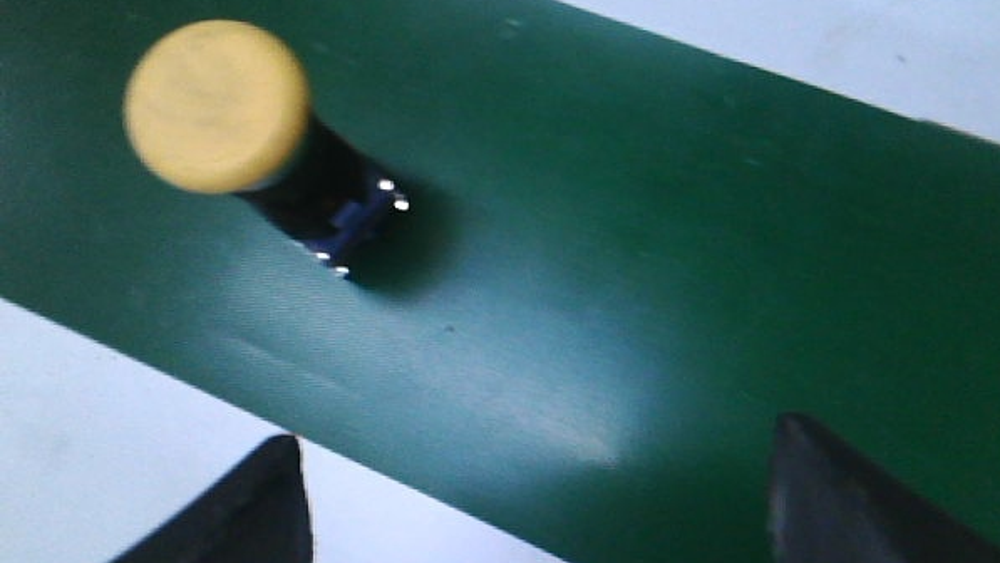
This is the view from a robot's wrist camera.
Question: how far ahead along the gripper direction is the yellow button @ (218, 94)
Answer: 0.065 m along the approach axis.

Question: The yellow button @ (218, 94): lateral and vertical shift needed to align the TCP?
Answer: Translate 0.064 m to the left and 0.045 m up.

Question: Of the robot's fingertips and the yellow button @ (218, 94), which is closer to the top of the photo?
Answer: The yellow button @ (218, 94) is nearer the top of the photo than the robot's fingertips.

